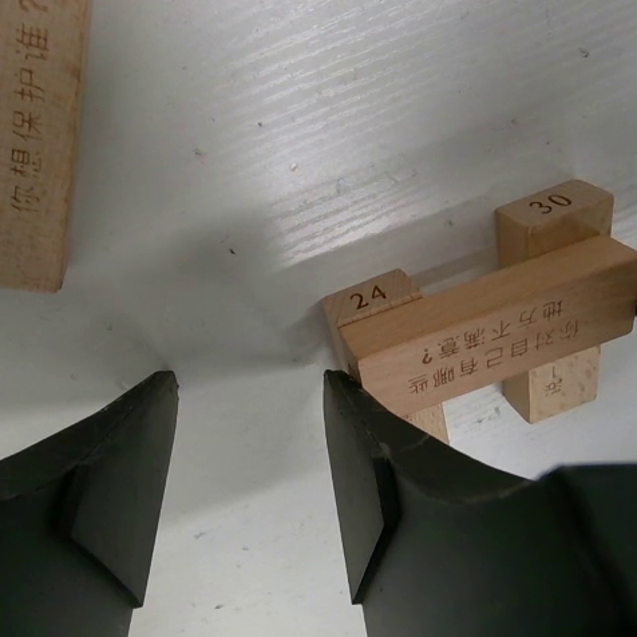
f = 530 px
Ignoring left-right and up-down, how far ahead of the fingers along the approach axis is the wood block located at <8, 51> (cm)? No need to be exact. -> 1 centimeter
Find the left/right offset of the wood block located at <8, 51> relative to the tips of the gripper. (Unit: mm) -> 39 millimeters to the left
